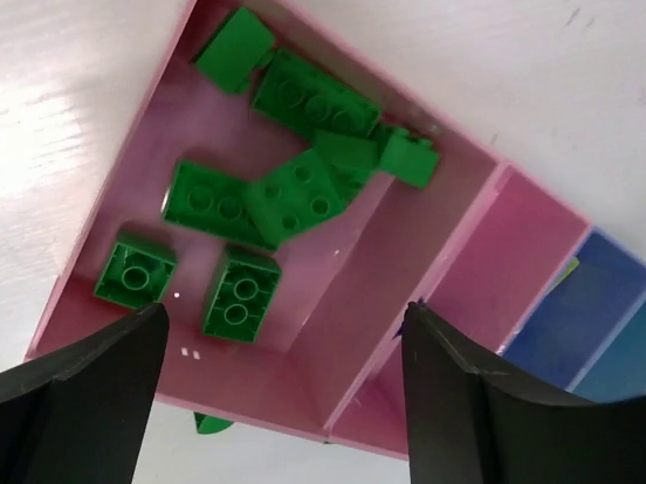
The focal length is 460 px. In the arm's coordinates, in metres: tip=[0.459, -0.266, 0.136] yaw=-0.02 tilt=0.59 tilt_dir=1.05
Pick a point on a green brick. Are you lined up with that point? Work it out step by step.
Green brick: pixel (139, 267)
Going straight down, the gripper lands at: (218, 231)
Error right in the picture ≈ -0.041 m
Error up in the picture ≈ -0.013 m
Picture right, in the arm's axes = (cos(yaw), sin(yaw)) = (cos(-0.02), sin(-0.02)) = (1.000, -0.020)
Picture up, in the arm's axes = (-sin(yaw), cos(yaw)) = (0.020, 1.000)
Move = error right × picture right + error up × picture up = -0.041 × (1.000, -0.020) + (-0.013) × (0.020, 1.000) = (-0.041, -0.012) m
Goal = tip + move = (0.459, -0.266) + (-0.041, -0.012) = (0.418, -0.278) m
Length of the move = √((-0.041)² + (-0.012)²) = 0.043 m
Lined up (within 0.02 m)? 0.043 ≥ 0.02, so no
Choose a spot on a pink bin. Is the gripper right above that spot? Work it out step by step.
Pink bin: pixel (475, 243)
Going straight down, the gripper lands at: (218, 231)
Error right in the picture ≈ 0.168 m
Error up in the picture ≈ -0.025 m
Picture right, in the arm's axes = (cos(yaw), sin(yaw)) = (cos(-0.02), sin(-0.02)) = (1.000, -0.020)
Picture up, in the arm's axes = (-sin(yaw), cos(yaw)) = (0.020, 1.000)
Move = error right × picture right + error up × picture up = 0.168 × (1.000, -0.020) + (-0.025) × (0.020, 1.000) = (0.168, -0.028) m
Goal = tip + move = (0.459, -0.266) + (0.168, -0.028) = (0.627, -0.294) m
Length of the move = √(0.168² + (-0.028)²) = 0.170 m
Lined up (within 0.02 m)? 0.170 ≥ 0.02, so no
